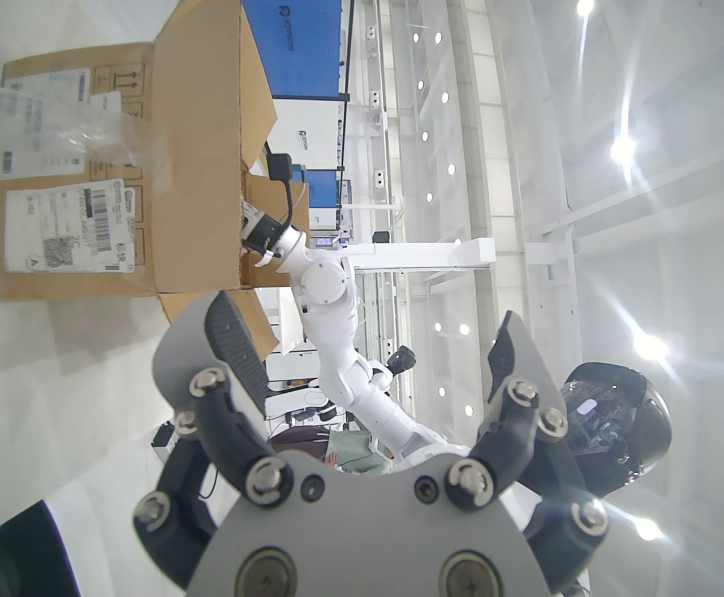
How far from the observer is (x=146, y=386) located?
1.452ft

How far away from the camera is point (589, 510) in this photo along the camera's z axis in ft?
0.193

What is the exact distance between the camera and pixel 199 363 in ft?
0.265

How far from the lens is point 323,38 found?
2.086 m

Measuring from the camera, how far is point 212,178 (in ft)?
0.642

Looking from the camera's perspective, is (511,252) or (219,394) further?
(511,252)

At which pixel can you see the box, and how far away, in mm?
(192, 169), 201 mm

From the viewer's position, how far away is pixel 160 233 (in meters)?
0.221

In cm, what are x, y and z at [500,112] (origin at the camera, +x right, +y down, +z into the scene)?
(248.8, -355.4, 501.5)

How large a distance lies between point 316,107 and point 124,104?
10.602ft

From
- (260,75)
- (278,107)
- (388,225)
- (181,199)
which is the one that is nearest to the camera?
(181,199)

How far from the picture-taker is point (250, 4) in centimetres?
181.2

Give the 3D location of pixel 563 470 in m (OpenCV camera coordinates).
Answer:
(0.051, 0.046, 0.068)

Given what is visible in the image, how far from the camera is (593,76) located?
3.536m

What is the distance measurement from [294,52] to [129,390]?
9.506ft

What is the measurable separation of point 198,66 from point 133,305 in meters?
0.385

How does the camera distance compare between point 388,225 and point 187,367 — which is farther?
point 388,225

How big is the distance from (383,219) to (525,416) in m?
6.910
